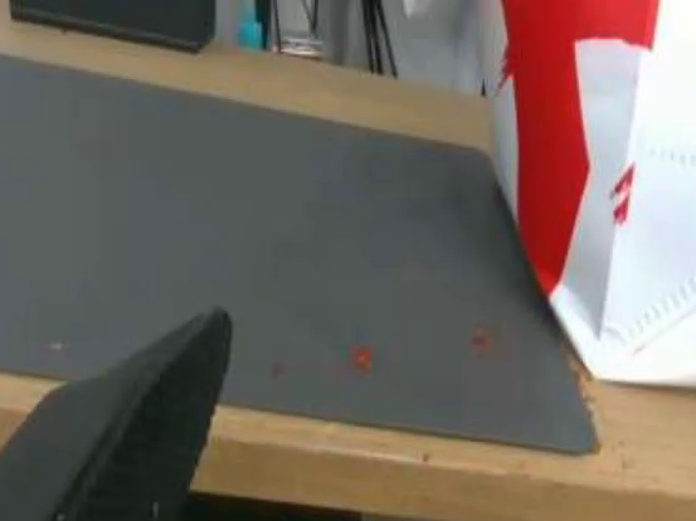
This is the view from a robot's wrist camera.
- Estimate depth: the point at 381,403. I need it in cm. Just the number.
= 26.7
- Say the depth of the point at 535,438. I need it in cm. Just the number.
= 25.6
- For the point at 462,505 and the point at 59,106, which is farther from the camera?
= point at 59,106
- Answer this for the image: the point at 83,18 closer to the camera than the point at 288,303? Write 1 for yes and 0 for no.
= 0
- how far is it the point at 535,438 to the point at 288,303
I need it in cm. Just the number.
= 13.8
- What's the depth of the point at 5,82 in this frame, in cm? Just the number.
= 56.6
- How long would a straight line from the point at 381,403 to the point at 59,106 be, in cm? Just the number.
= 38.7
